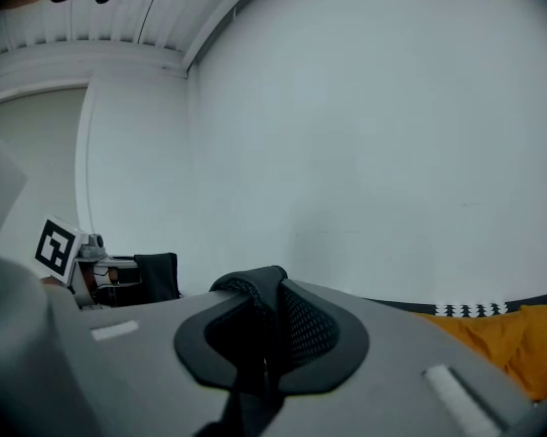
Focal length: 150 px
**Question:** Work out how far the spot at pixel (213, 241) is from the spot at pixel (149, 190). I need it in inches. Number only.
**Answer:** 28.3

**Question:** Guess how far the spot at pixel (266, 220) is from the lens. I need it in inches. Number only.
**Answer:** 35.3

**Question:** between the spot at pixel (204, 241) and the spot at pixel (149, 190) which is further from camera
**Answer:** spot at pixel (204, 241)

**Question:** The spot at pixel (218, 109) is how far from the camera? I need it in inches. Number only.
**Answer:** 39.5

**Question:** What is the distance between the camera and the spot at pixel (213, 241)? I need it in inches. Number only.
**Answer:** 54.3

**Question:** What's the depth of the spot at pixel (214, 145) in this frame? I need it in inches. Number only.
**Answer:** 43.8

